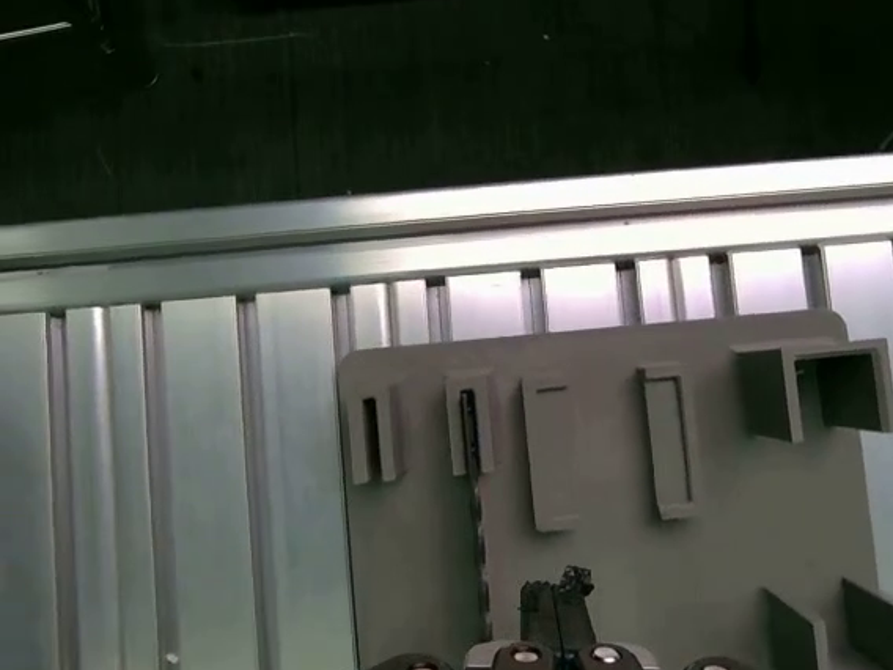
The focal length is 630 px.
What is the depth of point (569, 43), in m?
1.085
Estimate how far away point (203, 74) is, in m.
1.067
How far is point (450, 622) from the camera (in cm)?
24.4
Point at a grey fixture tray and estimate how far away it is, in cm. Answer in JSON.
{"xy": [679, 460], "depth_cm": 23.9}
